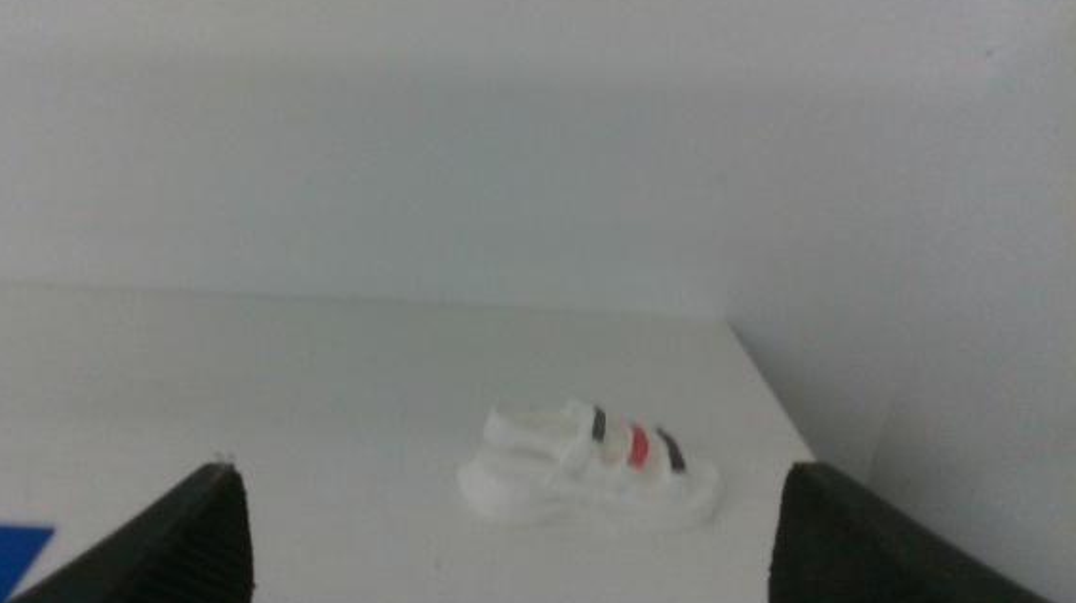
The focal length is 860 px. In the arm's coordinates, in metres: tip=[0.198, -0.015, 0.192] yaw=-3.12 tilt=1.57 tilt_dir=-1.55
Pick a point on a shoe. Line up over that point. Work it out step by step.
Shoe: pixel (593, 468)
Where the gripper would land: below the image
Offset right in the image ≈ 0.058 m
Offset up in the image ≈ 0.252 m
Image right, in the arm's axes = (cos(yaw), sin(yaw)) = (cos(-3.12), sin(-3.12)) = (-1.000, -0.022)
Image up, in the arm's axes = (-sin(yaw), cos(yaw)) = (0.022, -1.000)
Move = offset right × image right + offset up × image up = 0.058 × (-1.000, -0.022) + 0.252 × (0.022, -1.000) = (-0.052, -0.253) m
Goal = tip + move = (0.198, -0.015) + (-0.052, -0.253) = (0.146, -0.268) m
Length of the move = √((-0.052)² + (-0.253)²) = 0.258 m
Lined up before moving (within 0.02 m)? 0.258 ≥ 0.02, so no
